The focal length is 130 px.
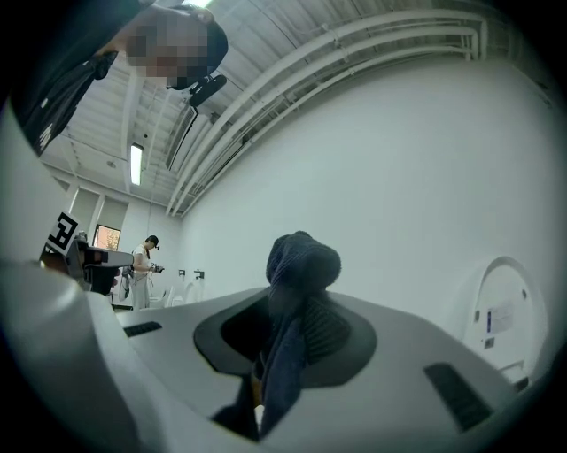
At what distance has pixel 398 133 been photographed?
53.8 centimetres

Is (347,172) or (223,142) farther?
(223,142)

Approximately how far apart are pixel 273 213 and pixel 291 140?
68.5 cm

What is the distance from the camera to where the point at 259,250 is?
97.1cm

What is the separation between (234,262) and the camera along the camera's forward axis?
1139mm

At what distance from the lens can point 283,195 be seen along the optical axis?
3.133ft

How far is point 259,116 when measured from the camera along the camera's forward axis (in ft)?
3.86

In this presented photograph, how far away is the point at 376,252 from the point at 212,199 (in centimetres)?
212.4

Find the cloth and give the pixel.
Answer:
(300, 265)

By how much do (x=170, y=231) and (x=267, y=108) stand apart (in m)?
3.61

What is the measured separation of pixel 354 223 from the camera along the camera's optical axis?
2.000 feet

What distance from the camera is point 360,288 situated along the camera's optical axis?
1.692 ft

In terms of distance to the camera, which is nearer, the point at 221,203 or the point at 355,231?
the point at 355,231

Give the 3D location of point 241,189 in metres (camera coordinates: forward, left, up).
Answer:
(1.379, 0.484, 0.368)

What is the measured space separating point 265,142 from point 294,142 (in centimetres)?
47.0

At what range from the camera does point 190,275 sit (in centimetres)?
191.7

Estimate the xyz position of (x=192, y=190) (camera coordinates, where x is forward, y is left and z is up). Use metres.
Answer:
(2.241, 1.804, 0.641)

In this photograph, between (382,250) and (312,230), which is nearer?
(382,250)
